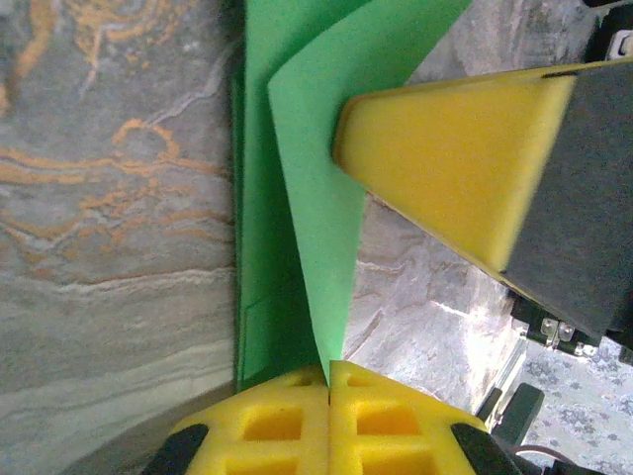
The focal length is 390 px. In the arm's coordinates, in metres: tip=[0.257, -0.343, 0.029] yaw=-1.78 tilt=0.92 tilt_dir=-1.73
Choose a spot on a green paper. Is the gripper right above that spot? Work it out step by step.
Green paper: at (372, 49)
Spot straight below the gripper: (294, 365)
Error right in the picture ≈ 0.022 m
Error up in the picture ≈ 0.073 m
Picture right, in the arm's axes = (cos(yaw), sin(yaw)) = (cos(-1.78), sin(-1.78)) = (-0.208, -0.978)
Picture up, in the arm's axes = (-sin(yaw), cos(yaw)) = (0.978, -0.208)
Move = error right × picture right + error up × picture up = 0.022 × (-0.208, -0.978) + 0.073 × (0.978, -0.208) = (0.067, -0.037) m
New position = tip + move = (0.257, -0.343) + (0.067, -0.037) = (0.324, -0.380) m
Length of the move = √(0.067² + (-0.037)²) = 0.077 m
Lined up (within 0.02 m)? 0.077 ≥ 0.02, so no
